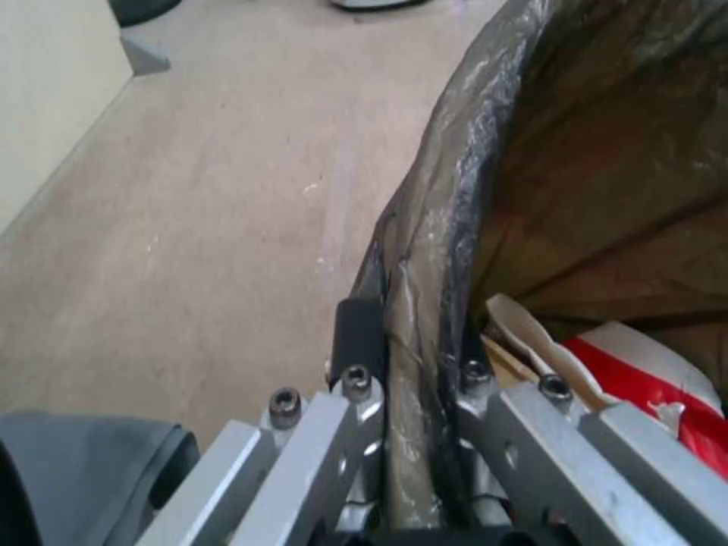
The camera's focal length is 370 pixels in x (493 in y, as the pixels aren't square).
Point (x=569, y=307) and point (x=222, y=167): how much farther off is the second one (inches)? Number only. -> 31.1
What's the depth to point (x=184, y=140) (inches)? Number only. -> 44.6
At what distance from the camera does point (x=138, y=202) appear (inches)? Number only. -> 38.9
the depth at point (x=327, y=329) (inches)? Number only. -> 27.1
